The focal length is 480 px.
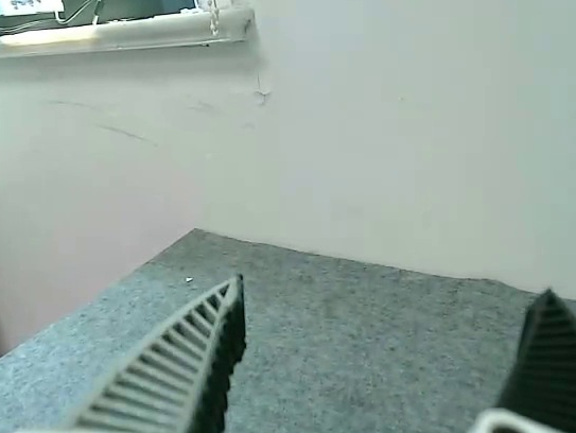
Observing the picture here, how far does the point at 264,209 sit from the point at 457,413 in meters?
0.326

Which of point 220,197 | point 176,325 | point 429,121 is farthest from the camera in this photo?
point 220,197

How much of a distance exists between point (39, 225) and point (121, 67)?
38.2 cm

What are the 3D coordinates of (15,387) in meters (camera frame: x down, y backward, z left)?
(0.143, -0.408, 0.228)

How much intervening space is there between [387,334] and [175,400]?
1.186ft

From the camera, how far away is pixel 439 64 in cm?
42.9

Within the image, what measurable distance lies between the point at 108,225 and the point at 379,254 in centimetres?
44.0

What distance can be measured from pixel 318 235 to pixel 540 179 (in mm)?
241

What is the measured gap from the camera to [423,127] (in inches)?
18.00

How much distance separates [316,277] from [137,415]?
1.457 ft

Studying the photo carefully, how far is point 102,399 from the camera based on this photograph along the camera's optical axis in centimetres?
8.5

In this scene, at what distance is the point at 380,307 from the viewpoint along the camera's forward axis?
1.513 ft

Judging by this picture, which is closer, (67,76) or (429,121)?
(429,121)

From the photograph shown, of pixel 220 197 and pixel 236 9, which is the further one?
pixel 220 197

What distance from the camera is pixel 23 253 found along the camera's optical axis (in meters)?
0.911

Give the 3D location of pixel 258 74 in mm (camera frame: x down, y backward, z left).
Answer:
(-156, -524, 33)

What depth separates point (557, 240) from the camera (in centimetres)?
43.6

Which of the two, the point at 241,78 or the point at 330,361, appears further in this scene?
the point at 241,78

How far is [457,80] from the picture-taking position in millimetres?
427

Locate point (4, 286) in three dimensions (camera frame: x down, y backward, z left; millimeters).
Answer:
(143, -1000, 583)

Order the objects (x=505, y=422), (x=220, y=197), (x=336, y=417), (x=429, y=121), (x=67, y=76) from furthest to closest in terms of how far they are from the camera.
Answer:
1. (x=67, y=76)
2. (x=220, y=197)
3. (x=429, y=121)
4. (x=336, y=417)
5. (x=505, y=422)

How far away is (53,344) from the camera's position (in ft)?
1.500

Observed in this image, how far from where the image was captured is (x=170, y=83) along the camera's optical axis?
589mm
